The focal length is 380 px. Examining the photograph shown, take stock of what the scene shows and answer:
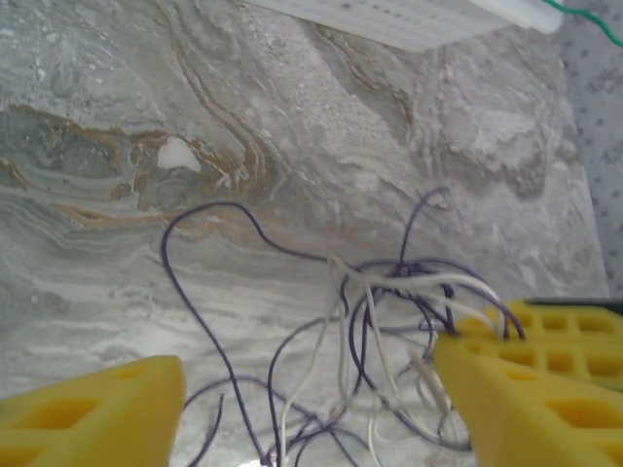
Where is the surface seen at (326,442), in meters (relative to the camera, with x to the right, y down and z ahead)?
(0.006, 0.120, 0.219)

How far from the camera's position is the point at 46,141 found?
16.1 centimetres

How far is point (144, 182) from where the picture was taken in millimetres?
182

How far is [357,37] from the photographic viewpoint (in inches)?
11.59

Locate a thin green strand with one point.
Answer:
[584, 14]

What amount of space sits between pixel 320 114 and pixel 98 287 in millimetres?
170

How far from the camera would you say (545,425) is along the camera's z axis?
6.1 cm

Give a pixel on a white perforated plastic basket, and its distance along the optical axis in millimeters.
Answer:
[419,19], 250 millimeters

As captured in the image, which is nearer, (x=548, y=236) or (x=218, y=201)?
(x=218, y=201)

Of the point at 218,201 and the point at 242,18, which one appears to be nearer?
the point at 218,201

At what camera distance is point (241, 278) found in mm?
204

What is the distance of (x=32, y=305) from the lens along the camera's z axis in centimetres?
14.9

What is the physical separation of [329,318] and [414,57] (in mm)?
244

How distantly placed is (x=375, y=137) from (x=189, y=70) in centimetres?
14.0

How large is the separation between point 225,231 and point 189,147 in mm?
47

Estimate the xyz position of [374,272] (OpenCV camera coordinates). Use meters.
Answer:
(0.040, 0.027, 0.263)

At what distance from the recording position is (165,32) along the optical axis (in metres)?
0.201

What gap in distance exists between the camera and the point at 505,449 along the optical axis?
0.073 m

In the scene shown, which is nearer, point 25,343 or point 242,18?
point 25,343
